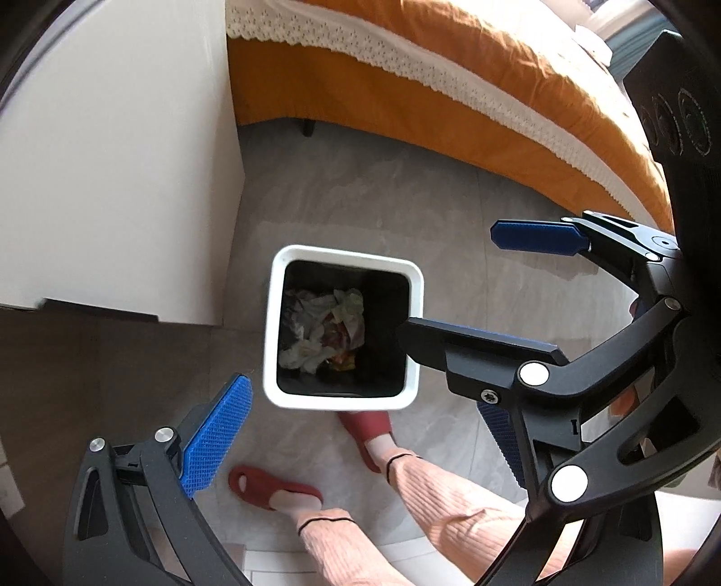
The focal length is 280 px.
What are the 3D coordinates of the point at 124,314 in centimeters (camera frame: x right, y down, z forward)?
(-17.1, 1.0, 14.6)

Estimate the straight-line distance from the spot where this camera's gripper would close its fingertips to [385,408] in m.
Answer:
0.249

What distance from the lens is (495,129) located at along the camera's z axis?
0.466 metres

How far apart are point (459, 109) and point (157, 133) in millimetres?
521

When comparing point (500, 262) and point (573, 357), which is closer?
point (500, 262)

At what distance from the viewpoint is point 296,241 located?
0.634m

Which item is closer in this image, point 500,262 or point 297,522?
point 297,522

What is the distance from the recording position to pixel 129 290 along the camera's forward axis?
6.18 inches

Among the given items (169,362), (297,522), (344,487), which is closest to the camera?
(297,522)

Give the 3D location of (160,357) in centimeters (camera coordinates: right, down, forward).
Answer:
(-47.1, 13.1, 51.7)

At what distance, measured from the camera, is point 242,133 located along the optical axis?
2.023ft

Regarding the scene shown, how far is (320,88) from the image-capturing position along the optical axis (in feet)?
1.354

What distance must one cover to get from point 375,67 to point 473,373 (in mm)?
500

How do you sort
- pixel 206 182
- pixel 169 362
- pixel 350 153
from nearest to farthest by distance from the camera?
pixel 206 182
pixel 169 362
pixel 350 153

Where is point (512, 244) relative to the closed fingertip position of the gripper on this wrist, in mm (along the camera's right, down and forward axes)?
(89, -68, 12)

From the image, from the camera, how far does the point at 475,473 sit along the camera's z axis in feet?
2.321

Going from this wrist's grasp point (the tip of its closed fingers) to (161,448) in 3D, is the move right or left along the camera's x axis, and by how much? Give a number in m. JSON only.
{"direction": "left", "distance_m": 0.057}

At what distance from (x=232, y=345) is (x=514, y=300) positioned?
82.2 cm

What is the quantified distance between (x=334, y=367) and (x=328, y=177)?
1.548 ft

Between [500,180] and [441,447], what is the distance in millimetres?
904

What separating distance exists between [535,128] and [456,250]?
0.413 metres

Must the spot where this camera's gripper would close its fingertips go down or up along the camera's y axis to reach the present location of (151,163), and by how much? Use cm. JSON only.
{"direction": "up", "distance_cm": 14.5}

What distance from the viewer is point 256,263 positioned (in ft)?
1.981

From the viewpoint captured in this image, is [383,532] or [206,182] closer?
[206,182]

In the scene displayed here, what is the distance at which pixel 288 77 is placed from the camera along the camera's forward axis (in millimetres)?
372

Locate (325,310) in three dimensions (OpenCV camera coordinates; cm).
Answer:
(-7.3, 1.8, 56.4)

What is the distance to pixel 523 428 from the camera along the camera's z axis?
5.0cm
